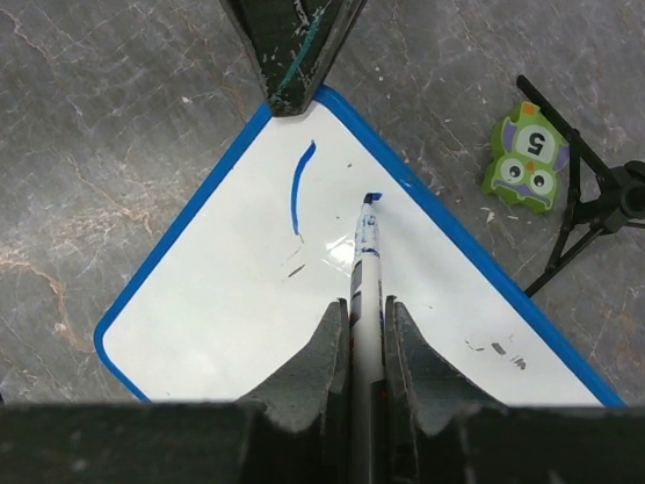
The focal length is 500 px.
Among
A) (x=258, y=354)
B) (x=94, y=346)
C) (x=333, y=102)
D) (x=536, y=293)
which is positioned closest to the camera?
(x=333, y=102)

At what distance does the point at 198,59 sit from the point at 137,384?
208 millimetres

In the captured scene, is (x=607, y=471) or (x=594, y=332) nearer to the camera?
(x=607, y=471)

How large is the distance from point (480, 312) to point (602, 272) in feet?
0.73

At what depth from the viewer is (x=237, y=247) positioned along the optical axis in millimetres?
223

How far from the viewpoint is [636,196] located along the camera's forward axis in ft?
0.91

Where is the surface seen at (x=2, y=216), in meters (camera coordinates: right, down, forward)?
(-0.192, -0.015, 0.324)

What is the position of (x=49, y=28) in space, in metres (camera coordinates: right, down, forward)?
(-0.170, -0.134, 0.337)

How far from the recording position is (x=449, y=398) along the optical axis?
0.248ft

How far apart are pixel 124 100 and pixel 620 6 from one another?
37.5 cm

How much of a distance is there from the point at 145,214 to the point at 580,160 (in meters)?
0.29

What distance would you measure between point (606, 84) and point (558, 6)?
0.07 metres

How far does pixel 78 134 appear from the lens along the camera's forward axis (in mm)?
332

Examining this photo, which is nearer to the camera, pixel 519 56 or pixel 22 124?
pixel 22 124

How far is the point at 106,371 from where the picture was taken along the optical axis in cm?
32.0

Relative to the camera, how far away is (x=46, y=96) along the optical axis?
13.11 inches

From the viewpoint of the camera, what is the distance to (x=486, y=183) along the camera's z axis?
1.123 ft

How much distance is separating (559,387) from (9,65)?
36.0cm

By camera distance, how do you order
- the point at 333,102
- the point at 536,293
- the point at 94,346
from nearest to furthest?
the point at 333,102, the point at 94,346, the point at 536,293

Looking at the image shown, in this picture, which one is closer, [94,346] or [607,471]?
[607,471]

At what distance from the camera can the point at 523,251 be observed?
1.146 ft

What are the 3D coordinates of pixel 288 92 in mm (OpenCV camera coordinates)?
(-11, -52, 177)

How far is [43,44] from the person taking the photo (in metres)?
0.34
